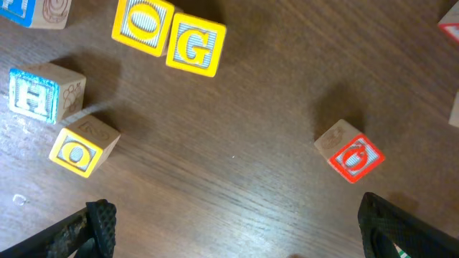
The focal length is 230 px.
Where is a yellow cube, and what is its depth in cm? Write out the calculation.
Position in the image: (198, 34)
Endpoints: (188, 71), (201, 18)
Size in the image = √((201 - 188)² + (71 - 18)²) = 55 px
Actual size ≈ 3.2 cm
Distance = focal length × actual size / size in the image = 230 × 3.2 / 55 = 13.4 cm
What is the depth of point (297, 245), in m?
0.238
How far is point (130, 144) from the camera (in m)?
0.200
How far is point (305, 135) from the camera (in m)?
0.196
